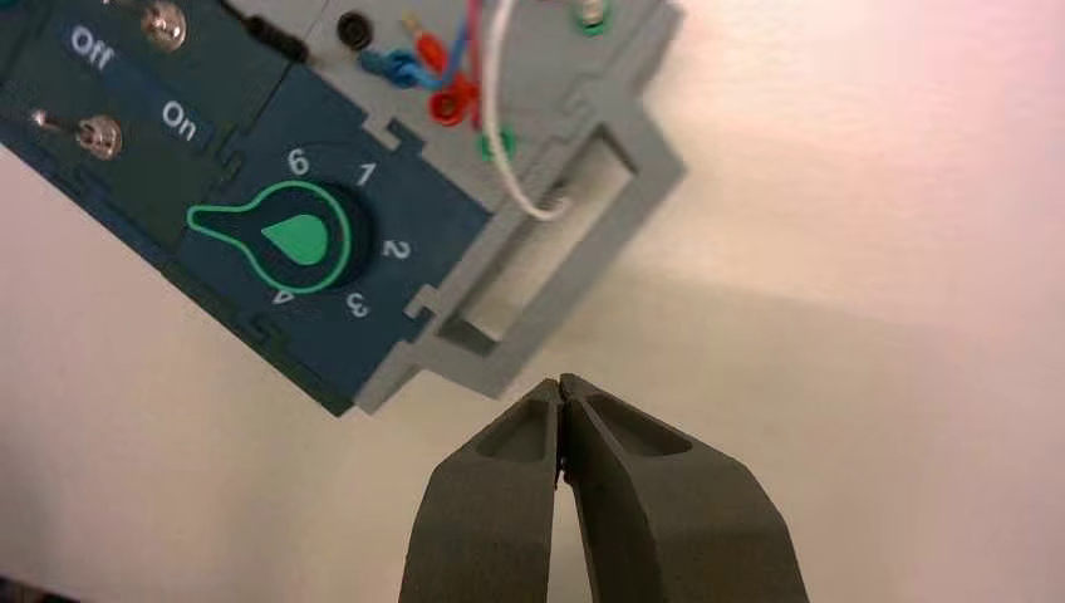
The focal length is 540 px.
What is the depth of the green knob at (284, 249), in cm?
19.8
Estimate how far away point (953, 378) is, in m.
0.278
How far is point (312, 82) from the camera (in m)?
0.208
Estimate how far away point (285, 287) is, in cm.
19.9
